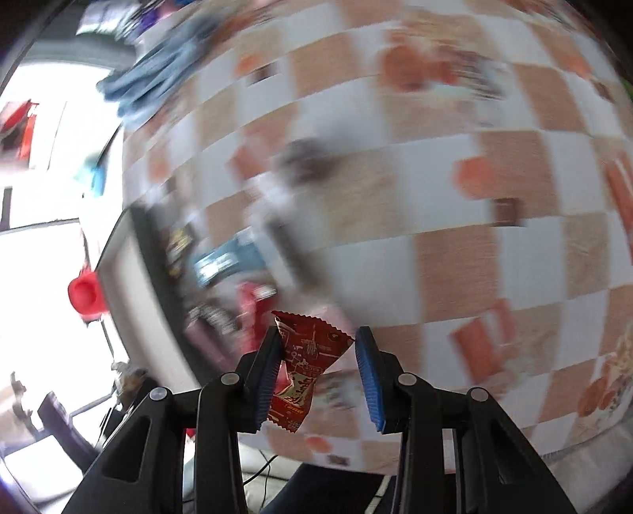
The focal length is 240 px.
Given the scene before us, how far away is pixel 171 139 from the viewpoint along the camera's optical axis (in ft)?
0.763

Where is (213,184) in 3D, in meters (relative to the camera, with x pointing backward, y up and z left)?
(-0.216, 0.082, 0.104)

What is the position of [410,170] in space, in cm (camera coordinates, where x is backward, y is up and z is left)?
(-15.3, 6.8, -6.6)

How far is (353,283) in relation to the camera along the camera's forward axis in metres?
0.184

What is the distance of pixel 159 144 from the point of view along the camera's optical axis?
24.3 cm

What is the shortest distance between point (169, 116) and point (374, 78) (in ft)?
0.868

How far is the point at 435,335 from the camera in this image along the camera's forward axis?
168mm

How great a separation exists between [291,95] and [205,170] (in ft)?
0.379

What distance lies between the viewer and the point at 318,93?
163mm

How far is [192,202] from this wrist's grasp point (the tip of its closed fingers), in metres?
0.201

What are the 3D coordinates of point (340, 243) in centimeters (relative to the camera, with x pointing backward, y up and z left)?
(-18.2, 1.7, -1.8)

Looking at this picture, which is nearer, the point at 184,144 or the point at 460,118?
the point at 460,118

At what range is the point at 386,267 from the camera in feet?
0.566

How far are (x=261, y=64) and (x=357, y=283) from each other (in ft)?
0.762

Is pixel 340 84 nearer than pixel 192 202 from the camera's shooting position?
Yes

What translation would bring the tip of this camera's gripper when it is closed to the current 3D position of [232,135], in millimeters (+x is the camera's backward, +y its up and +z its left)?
(-70, 163, 84)

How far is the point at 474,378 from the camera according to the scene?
0.159 m

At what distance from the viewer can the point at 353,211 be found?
0.569 ft

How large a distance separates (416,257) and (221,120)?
226mm

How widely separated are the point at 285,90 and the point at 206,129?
0.099 metres

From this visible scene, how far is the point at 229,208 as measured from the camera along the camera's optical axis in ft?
0.698

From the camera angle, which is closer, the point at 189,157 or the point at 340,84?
the point at 340,84

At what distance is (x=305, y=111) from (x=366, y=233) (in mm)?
114

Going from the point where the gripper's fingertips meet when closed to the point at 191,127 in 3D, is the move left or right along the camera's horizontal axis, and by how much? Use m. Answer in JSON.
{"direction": "left", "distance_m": 0.147}
